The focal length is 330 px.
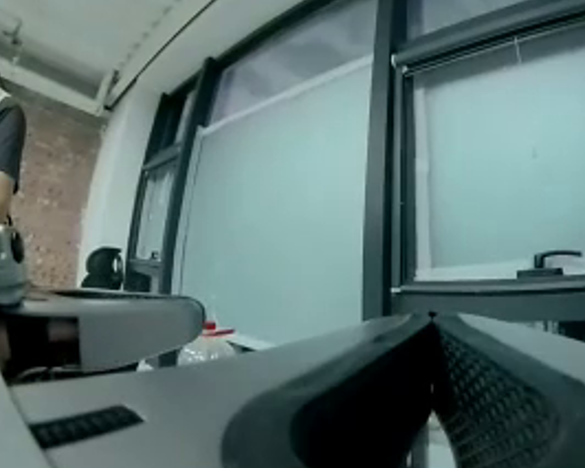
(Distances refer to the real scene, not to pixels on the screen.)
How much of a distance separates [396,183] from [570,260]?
0.55m

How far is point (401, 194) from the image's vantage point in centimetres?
98.3

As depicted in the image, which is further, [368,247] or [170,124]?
[170,124]

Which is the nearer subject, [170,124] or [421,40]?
[421,40]

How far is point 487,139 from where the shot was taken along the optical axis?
32.61 inches

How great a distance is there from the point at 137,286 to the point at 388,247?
2.42m

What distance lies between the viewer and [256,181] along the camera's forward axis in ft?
5.68

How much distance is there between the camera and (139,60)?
2842 mm

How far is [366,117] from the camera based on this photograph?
1.21 m

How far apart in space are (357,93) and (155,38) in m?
2.16

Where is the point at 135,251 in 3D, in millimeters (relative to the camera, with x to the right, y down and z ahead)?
(-1304, 175, 2944)

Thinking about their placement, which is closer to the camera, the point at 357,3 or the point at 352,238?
the point at 352,238

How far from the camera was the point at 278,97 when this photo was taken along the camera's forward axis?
171.2cm

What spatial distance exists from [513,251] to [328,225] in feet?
2.29

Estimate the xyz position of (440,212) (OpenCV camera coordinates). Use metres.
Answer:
(0.437, -0.054, 0.937)

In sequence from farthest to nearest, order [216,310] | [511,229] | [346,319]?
[216,310] → [346,319] → [511,229]

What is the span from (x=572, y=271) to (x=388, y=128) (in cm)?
70.1

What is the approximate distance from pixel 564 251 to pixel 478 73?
25.02 inches

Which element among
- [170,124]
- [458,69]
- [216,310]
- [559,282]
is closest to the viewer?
[559,282]

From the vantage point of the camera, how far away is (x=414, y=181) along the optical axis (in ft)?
3.29

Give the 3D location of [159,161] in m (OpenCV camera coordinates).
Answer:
(-1.077, -0.531, 2.753)

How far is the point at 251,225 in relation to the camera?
170.4 cm

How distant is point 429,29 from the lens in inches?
42.61
